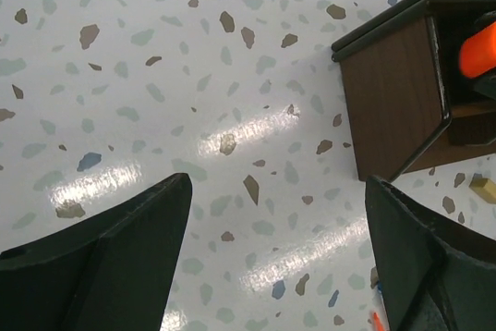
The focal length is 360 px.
Compute the distance from the fingertips to the orange highlighter near x=495, y=45. Report lengths in cm. Round it. Spell it out.
fifteen centimetres
How far laterally do the gripper fingers have to travel to be aligned with the tan eraser near x=490, y=192, in cm? Round it. Spell it out.
twenty-one centimetres to the right
Does the TCP fall short of the tan eraser near x=490, y=192 after 14 centimetres along its heading?
no
